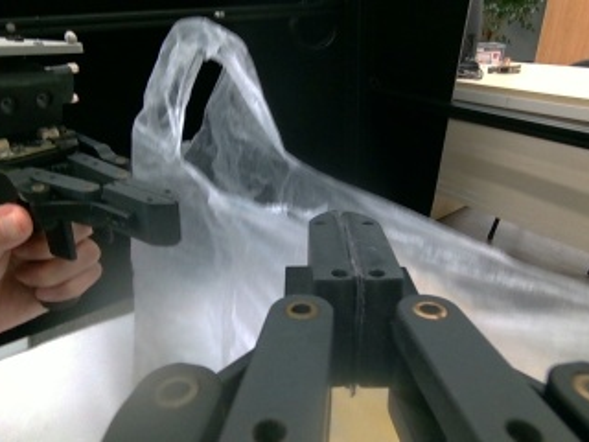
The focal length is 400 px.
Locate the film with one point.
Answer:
(219, 240)

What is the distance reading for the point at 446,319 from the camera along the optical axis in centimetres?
6.6

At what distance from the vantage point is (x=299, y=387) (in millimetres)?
52

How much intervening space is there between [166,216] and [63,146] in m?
0.095

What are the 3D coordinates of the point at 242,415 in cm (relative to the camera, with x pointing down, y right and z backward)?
(2.3, -0.6, -4.7)

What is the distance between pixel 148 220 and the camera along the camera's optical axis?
0.607 feet

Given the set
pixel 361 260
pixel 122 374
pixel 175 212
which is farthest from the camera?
pixel 122 374

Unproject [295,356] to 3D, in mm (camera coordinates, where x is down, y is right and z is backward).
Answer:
(20, 0, -58)

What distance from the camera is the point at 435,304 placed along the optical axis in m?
0.071

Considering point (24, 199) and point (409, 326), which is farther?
point (24, 199)

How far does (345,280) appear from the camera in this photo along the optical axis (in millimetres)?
80

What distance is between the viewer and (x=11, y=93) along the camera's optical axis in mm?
204

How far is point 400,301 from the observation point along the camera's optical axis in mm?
72

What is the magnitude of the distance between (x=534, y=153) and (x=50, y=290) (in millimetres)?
1529

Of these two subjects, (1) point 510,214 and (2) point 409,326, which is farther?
(1) point 510,214

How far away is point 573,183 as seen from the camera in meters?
1.306

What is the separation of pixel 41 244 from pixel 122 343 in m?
0.313
